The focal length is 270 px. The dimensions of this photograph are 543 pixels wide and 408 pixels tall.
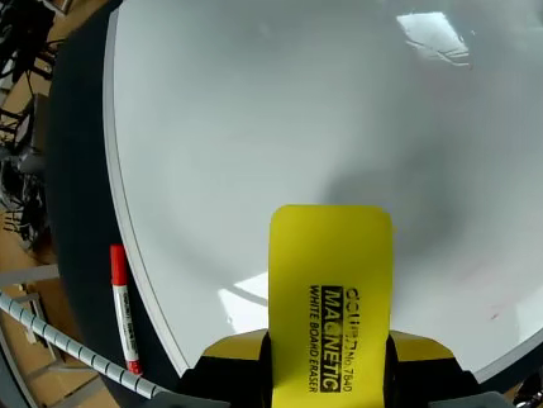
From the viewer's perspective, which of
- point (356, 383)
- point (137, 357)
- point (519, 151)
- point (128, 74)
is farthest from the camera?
point (128, 74)

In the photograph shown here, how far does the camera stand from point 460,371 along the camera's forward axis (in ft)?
0.172

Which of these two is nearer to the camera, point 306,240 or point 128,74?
point 306,240

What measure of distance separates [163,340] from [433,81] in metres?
0.320

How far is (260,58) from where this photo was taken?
0.664ft

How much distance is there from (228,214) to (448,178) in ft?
0.546

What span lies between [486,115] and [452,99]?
0.112ft

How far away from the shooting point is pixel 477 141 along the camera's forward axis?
0.159 m

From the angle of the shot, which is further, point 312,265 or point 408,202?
point 408,202

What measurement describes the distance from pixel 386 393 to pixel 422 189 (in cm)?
14.3

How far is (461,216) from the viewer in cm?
16.0

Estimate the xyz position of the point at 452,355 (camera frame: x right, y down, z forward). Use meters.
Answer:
(0.056, 0.050, 0.061)

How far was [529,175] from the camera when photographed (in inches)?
5.69

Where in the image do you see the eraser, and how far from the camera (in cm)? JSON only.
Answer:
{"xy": [329, 316], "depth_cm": 8.7}

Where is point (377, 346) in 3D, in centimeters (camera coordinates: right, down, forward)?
(3.6, 5.2, 8.1)

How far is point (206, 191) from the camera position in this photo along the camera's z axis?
20.3cm

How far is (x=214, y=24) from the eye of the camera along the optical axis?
21.7 centimetres

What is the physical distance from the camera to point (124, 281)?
221mm
